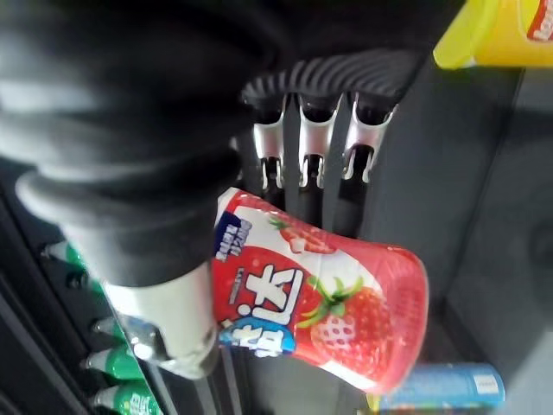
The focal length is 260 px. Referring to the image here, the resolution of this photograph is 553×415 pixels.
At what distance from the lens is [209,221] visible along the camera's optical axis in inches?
2.59

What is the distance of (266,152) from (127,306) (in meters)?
0.11

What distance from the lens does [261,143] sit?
0.14 metres

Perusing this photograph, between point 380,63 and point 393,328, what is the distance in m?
0.09

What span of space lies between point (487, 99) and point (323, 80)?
44.2 centimetres

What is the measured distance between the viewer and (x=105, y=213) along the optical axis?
0.168ft

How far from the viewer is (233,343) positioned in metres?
0.10

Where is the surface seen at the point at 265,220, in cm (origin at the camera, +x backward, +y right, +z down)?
(-10.4, -0.1, 0.1)

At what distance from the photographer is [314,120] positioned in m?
0.13

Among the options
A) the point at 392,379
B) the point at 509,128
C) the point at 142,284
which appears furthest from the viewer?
the point at 509,128

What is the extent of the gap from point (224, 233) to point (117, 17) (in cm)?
7.1

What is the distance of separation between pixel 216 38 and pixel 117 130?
0.90 inches

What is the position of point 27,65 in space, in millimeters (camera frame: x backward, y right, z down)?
(-37, -35, -22)

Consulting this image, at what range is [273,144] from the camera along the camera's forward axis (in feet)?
0.48

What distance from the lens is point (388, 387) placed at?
3.69 inches

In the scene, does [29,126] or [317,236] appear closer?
[29,126]

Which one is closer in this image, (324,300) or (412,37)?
(412,37)

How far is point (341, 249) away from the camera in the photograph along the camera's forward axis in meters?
0.10

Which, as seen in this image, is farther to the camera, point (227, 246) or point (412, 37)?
point (227, 246)

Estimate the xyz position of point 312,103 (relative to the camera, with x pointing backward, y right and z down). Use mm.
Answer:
(-123, 20, -53)

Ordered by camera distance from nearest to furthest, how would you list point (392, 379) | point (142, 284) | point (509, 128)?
point (142, 284), point (392, 379), point (509, 128)

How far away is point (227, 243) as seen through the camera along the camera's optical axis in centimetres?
9.7

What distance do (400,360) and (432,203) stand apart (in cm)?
43.1
